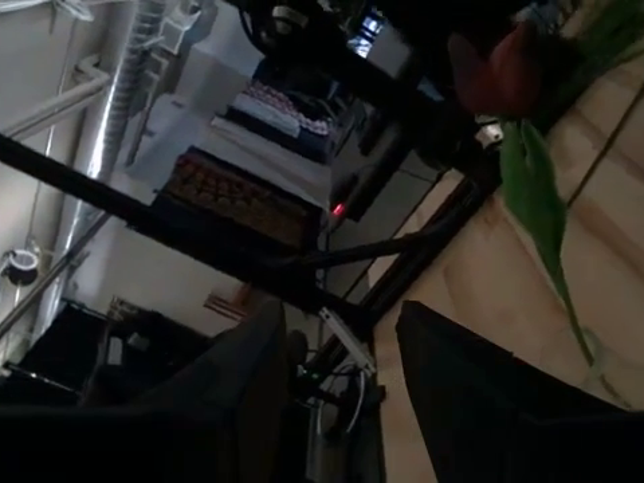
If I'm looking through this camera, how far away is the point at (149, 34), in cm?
About 459.2 cm.
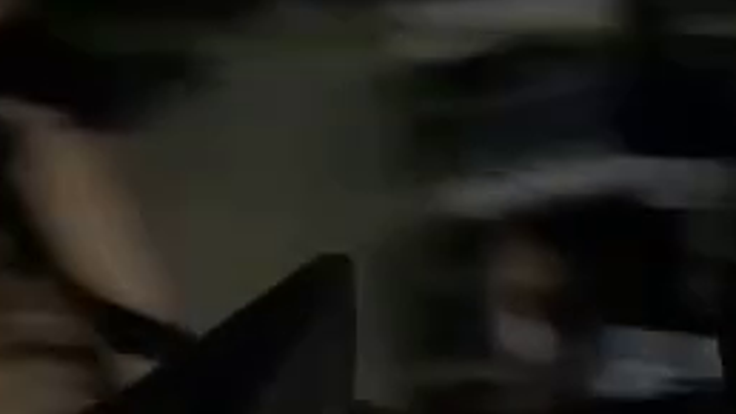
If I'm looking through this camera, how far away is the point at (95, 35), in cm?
About 57.0 cm.
